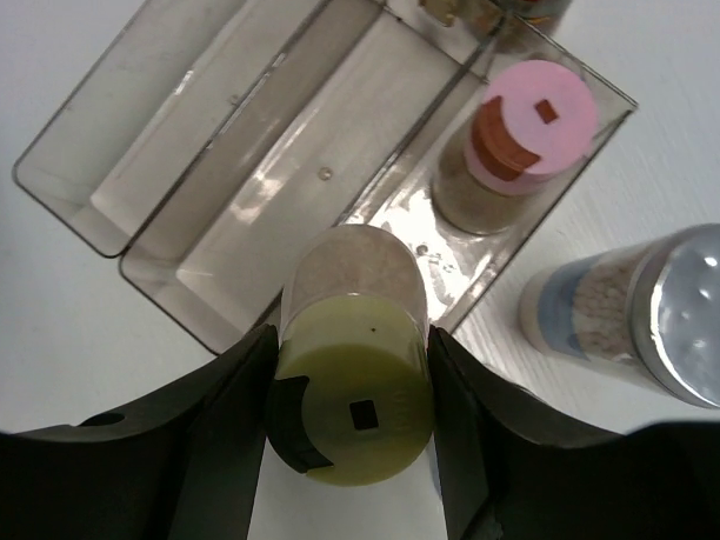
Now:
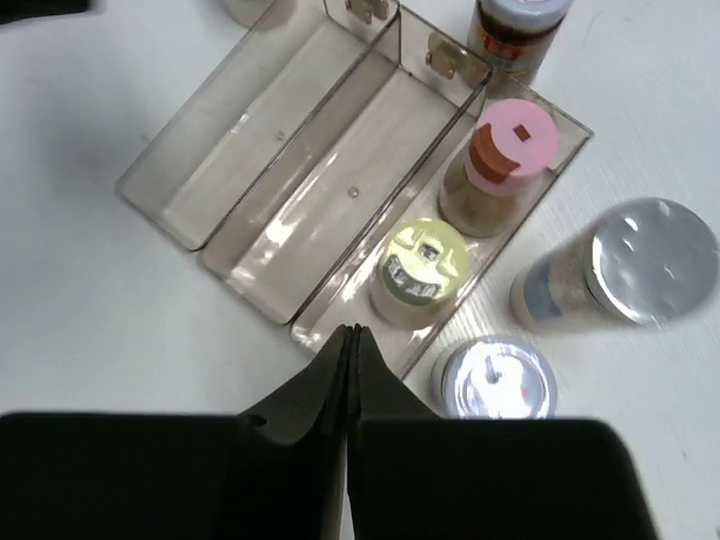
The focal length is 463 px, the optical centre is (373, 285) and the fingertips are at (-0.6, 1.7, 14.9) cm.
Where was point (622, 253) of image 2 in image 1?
[696, 309]
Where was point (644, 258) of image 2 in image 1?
out of view
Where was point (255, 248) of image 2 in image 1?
[205, 244]
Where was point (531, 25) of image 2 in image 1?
out of view
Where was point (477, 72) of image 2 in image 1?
[484, 18]
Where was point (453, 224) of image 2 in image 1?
[447, 215]
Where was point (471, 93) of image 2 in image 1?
[476, 46]
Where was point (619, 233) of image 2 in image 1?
[695, 276]
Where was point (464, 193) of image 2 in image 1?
[464, 182]
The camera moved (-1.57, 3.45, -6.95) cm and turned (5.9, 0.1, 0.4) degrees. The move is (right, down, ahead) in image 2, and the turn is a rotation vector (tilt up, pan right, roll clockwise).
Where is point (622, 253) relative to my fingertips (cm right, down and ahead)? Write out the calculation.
Same point in image 1: (696, 309)
Lens distortion: small
Corrected for the turn = (696, 309) rotated by (-5.9, -0.1, -0.4) degrees = (699, 355)
Shift in y = 355 - 253 = 102 px
Pixels from centre = 355 - 285 = 70 px
Depth = (focal length * move down - pixels from centre * move ahead) / shift = (463 * 3.45 - 70 * (-6.95)) / 102 = (1597.35 - (-486.5)) / 102 = 2083.85 / 102 = 20.4 cm
Right of the camera: about 11.1 cm
Down from the camera: about -1.5 cm
Offset = (right, down, depth) - fingertips = (11.1, -1.5, 20.4) - (-0.6, 1.7, 14.9) = (11.7, -3.2, 5.5) cm
Between the fingers? no
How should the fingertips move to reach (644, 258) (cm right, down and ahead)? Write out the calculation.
Same point in image 1: out of view, so can't triangulate
Depth by eye: about 20.4 cm
Right of the camera: about 12.1 cm
Down from the camera: about -1.2 cm
Offset = (right, down, depth) - fingertips = (12.1, -1.2, 20.4) - (-0.6, 1.7, 14.9) = (12.7, -2.9, 5.5) cm
Between the fingers? no
